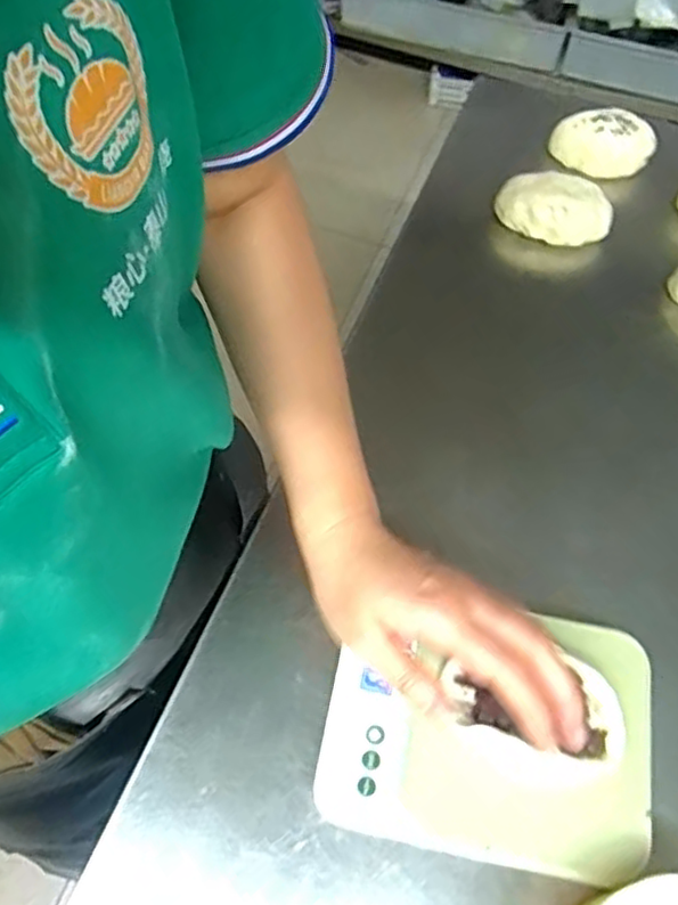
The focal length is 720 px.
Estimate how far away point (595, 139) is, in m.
0.67
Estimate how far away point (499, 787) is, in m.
0.42
